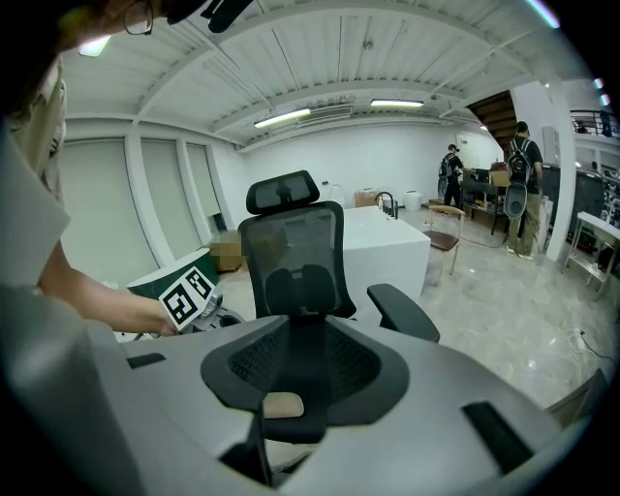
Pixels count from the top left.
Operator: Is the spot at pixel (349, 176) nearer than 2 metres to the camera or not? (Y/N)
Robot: N
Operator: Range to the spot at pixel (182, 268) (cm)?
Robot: 136.7 centimetres
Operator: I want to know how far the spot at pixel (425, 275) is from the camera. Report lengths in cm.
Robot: 133.5 centimetres
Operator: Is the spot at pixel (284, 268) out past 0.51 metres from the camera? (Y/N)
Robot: Y
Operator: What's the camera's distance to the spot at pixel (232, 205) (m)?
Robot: 3.310 metres
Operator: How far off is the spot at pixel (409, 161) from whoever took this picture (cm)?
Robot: 345.0 centimetres
